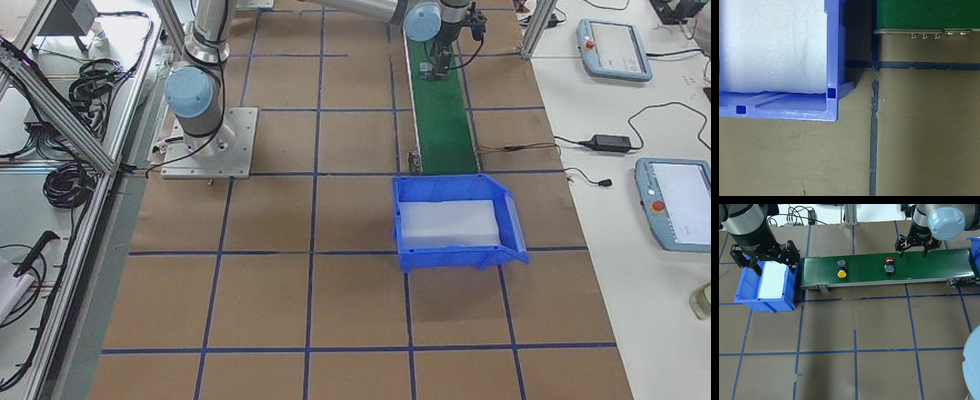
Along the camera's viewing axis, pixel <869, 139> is 502 mm out.
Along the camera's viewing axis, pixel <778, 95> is 469 mm out.
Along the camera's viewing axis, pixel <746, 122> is 524 mm out.
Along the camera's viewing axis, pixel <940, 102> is 484 mm out.
